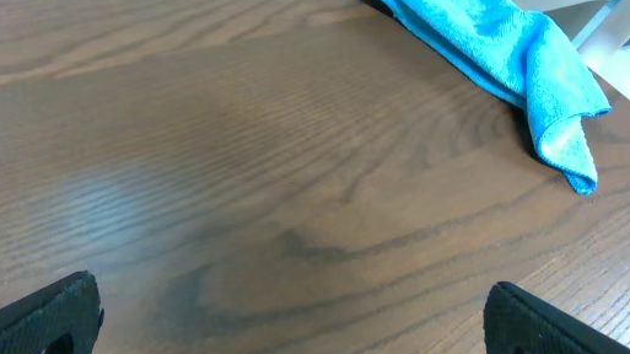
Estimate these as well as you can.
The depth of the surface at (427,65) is 388 mm.
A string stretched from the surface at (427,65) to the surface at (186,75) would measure 227 mm.
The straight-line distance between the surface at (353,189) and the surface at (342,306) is 83 mm.
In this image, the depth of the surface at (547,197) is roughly 325 mm.
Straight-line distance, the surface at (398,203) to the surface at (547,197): 129 mm.
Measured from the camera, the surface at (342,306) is 238 mm away.
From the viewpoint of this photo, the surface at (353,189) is 286 mm away.
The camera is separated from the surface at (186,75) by 310 mm.
